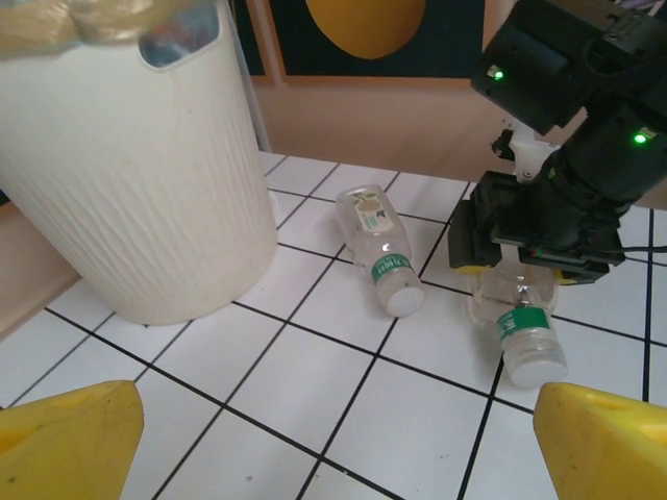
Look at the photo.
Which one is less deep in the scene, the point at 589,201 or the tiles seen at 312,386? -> point at 589,201
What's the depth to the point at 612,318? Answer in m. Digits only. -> 0.358
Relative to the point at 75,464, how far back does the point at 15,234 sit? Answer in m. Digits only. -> 0.418
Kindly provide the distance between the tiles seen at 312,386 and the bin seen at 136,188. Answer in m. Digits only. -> 0.219
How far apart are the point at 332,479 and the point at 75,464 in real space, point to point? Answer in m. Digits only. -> 0.264
